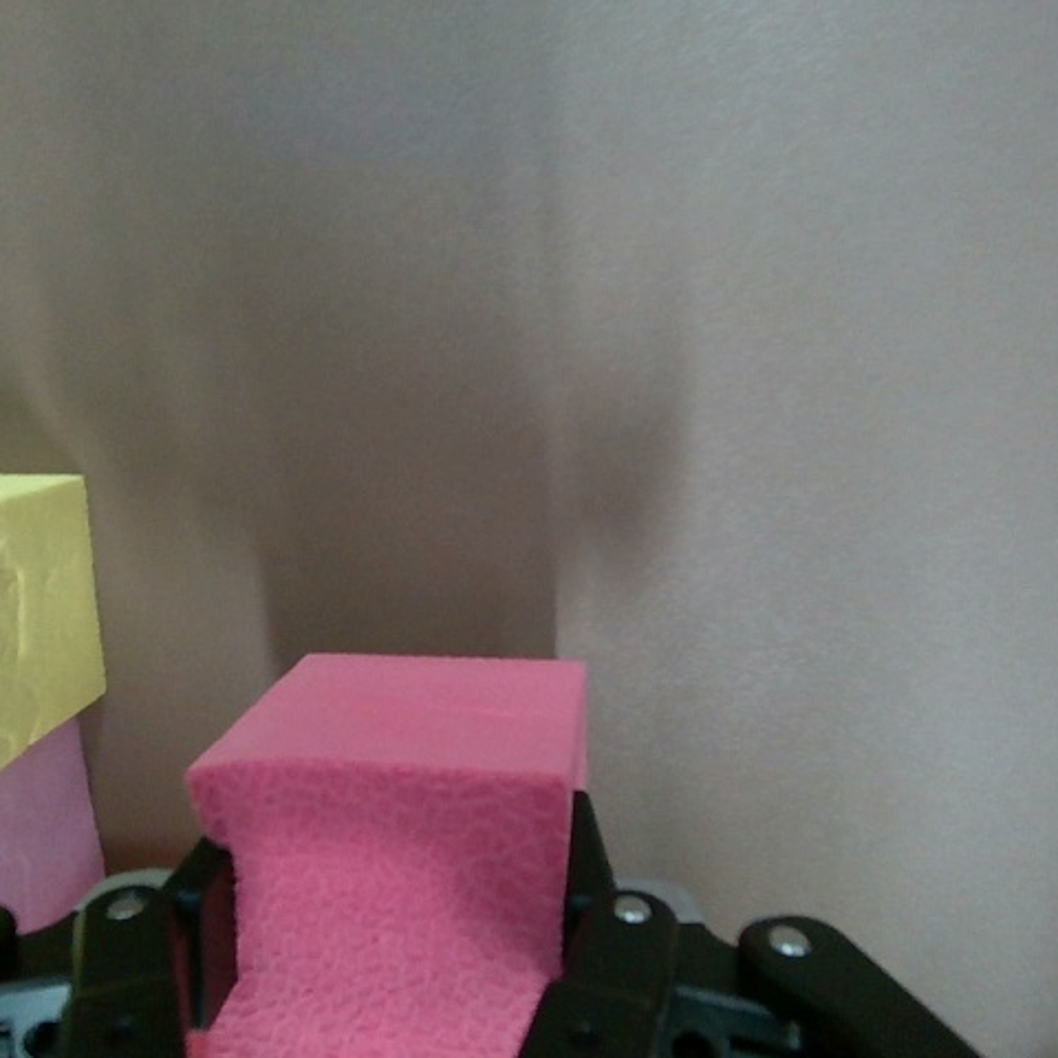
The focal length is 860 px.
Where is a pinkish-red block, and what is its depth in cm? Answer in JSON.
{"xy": [386, 799], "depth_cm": 12.6}
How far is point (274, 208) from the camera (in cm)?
19.1
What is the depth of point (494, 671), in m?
0.166
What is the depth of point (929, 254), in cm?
17.6
